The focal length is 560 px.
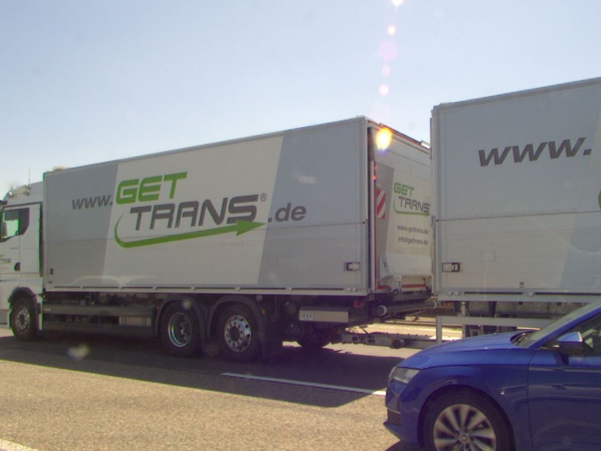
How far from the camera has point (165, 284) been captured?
409 inches

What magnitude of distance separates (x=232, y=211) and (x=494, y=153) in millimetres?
4491

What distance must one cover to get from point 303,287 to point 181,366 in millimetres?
2424

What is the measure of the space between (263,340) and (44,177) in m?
6.67

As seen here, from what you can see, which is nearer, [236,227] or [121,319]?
[236,227]

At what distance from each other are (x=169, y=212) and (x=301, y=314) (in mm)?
3295

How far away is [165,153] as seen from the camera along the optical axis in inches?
417

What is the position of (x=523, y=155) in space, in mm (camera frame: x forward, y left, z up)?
(6681, -2731, 830)

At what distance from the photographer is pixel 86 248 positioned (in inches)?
468

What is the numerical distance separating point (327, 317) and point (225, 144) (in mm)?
3364

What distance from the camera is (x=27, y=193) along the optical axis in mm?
13490

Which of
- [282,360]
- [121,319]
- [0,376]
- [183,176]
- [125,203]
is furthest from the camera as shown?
[121,319]

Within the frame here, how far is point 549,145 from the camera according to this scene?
649 cm

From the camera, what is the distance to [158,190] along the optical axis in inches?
425

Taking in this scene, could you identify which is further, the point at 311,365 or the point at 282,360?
the point at 282,360

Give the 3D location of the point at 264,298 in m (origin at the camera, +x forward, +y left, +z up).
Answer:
(9.34, 0.59, -1.17)

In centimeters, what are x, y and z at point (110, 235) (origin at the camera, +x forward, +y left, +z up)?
(1148, 373, -21)

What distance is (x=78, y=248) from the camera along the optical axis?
12012 millimetres

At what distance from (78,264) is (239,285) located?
449 centimetres

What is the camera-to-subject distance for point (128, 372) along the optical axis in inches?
346

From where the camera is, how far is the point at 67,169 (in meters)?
13.7

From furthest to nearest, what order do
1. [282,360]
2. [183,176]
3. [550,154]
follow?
[183,176]
[282,360]
[550,154]

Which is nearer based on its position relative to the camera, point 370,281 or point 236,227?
point 370,281
